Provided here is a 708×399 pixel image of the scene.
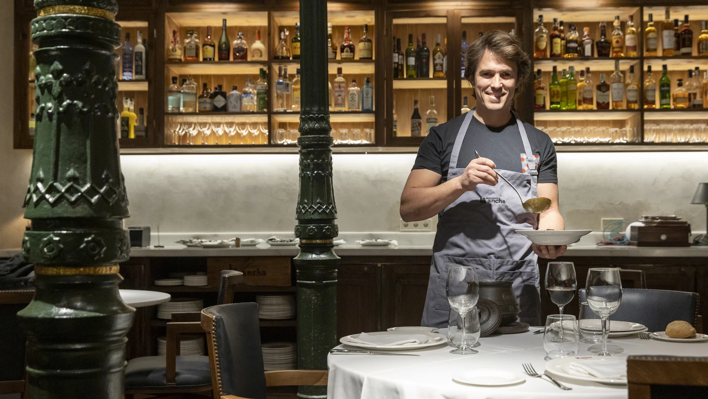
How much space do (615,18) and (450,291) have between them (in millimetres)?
3718

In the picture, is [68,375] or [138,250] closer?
[68,375]

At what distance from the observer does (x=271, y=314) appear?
3.96 meters

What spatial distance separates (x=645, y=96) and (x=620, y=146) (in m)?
0.40

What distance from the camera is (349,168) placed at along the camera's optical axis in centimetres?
477

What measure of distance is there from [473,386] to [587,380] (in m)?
0.21

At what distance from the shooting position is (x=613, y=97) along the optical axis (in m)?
4.43

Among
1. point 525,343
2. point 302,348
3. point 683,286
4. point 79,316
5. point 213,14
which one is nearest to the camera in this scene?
point 79,316

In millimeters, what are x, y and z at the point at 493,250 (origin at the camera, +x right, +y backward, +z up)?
(460, -2098, -167)

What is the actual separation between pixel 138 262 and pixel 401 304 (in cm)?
167

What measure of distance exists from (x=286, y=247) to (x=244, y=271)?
0.32 metres

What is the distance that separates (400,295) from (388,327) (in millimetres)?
210

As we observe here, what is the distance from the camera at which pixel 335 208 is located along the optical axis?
2.36 m

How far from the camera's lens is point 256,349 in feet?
5.90

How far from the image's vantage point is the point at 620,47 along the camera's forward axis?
14.6ft

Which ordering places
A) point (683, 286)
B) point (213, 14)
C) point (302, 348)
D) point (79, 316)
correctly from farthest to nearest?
1. point (213, 14)
2. point (683, 286)
3. point (302, 348)
4. point (79, 316)

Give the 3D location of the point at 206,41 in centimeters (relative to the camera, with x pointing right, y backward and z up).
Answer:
(-106, -458, 113)

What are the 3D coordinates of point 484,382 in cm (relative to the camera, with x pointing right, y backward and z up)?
(24, -117, -33)

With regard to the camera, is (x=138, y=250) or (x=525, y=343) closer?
(x=525, y=343)

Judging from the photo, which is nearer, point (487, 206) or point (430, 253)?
point (487, 206)

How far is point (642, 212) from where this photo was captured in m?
4.61

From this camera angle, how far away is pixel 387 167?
4738 millimetres

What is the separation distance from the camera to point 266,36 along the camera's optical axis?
480cm
